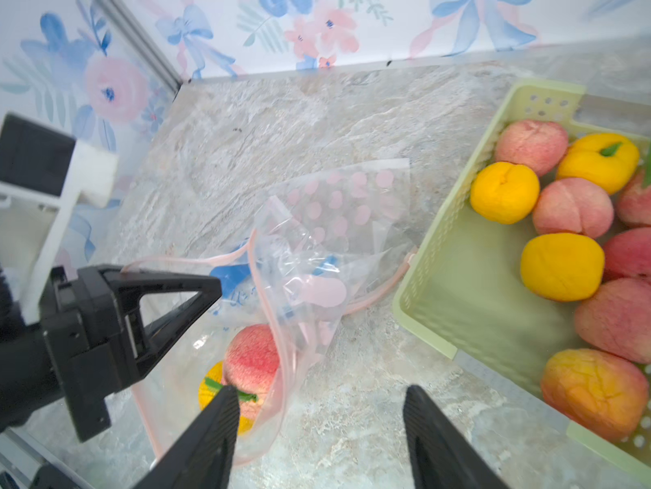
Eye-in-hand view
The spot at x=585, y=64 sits four hundred one millimetres from the camera.
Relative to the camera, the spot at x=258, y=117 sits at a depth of five hundred fifty-two millimetres.
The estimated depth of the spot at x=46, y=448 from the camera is four hundred six millimetres.
